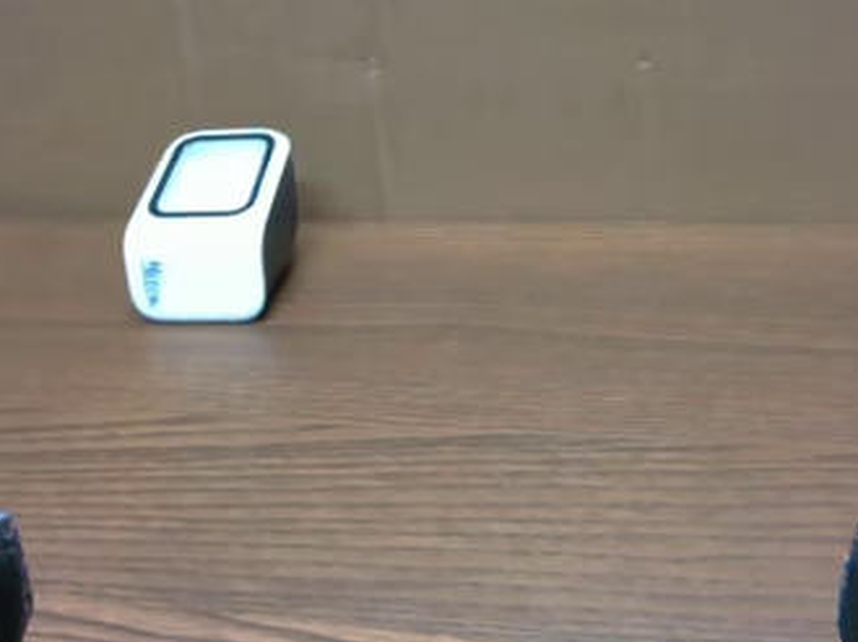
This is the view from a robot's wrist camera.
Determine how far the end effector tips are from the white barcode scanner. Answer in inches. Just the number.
17.7
